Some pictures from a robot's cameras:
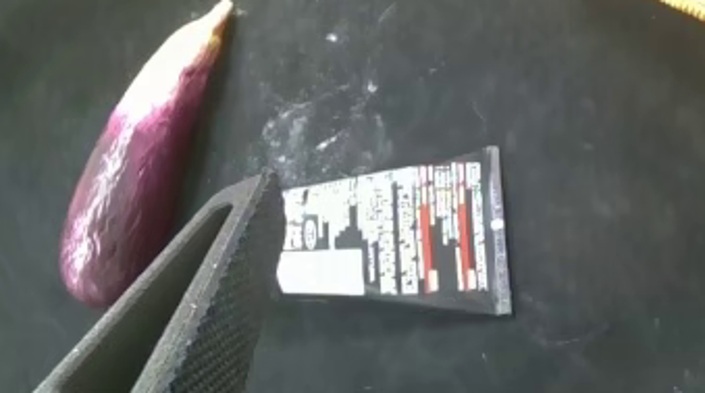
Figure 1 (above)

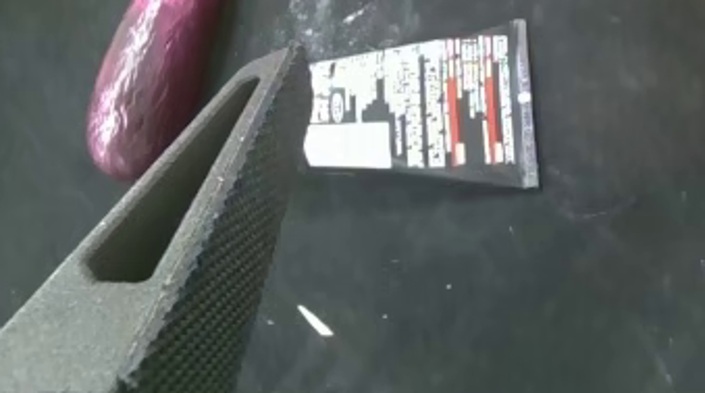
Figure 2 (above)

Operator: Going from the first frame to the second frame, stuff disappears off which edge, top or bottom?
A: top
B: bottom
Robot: A
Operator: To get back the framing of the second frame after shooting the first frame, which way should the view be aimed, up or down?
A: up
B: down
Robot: B
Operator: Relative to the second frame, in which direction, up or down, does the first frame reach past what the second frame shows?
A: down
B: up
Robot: B
